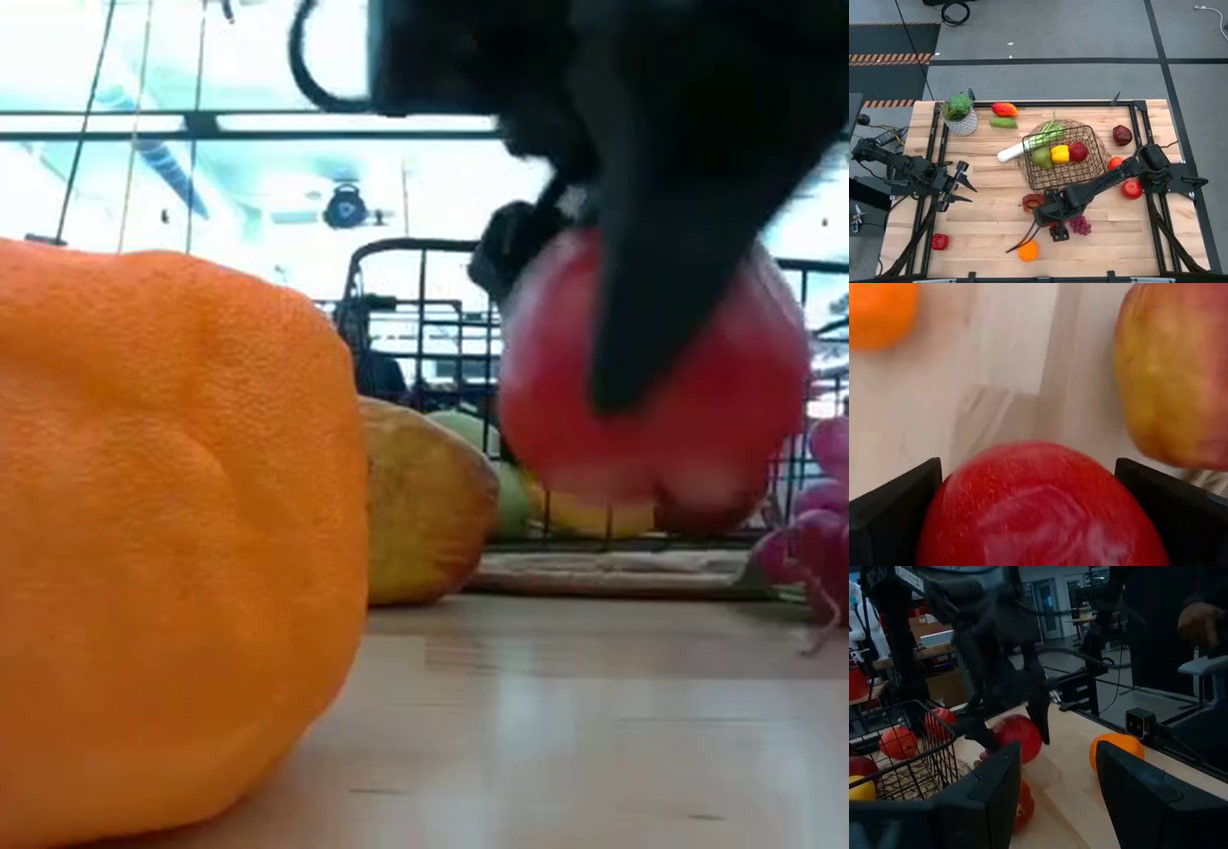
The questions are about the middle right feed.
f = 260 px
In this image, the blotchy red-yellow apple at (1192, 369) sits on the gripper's right.
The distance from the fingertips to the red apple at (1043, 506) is 4 centimeters.
